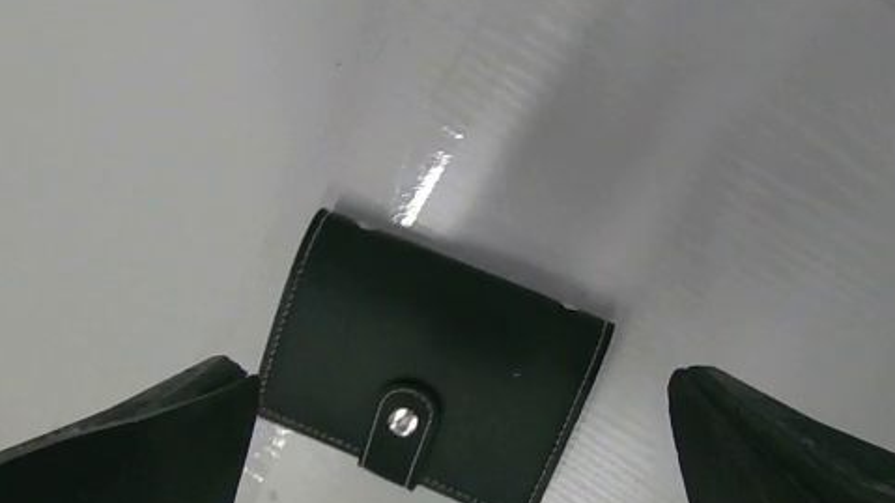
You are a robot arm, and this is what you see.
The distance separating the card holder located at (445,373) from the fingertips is 0.09 m.
